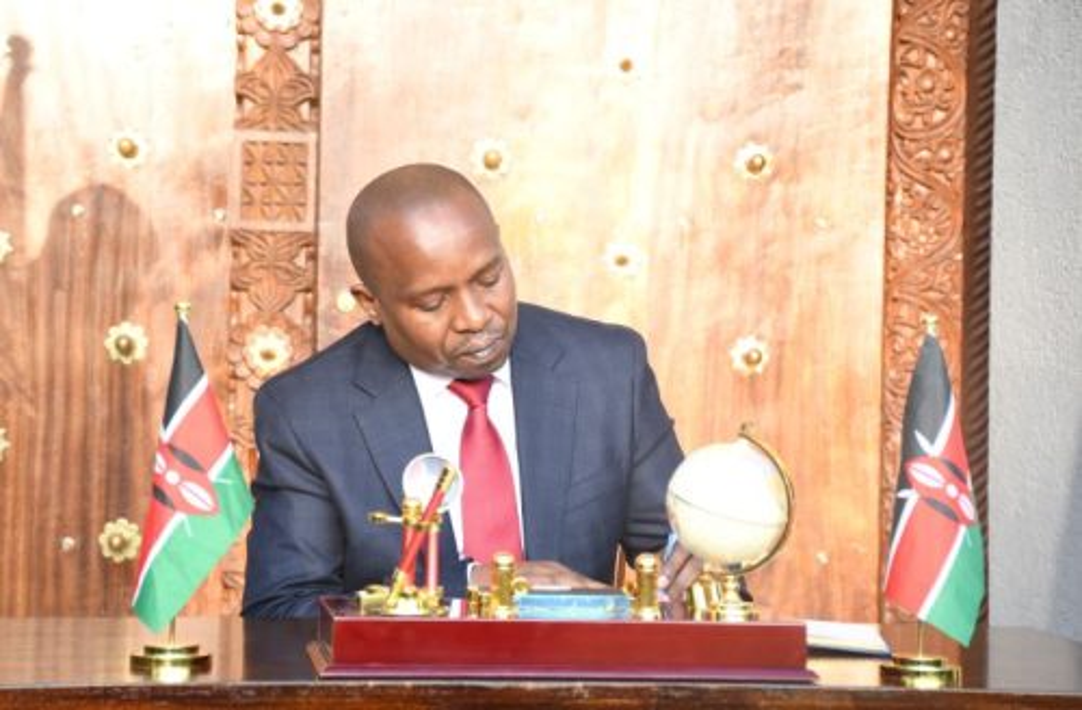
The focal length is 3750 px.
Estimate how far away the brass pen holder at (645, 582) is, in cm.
522.1
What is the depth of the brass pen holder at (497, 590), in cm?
517.3
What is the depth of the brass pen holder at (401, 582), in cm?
521.8
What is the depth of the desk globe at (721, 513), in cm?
523.8
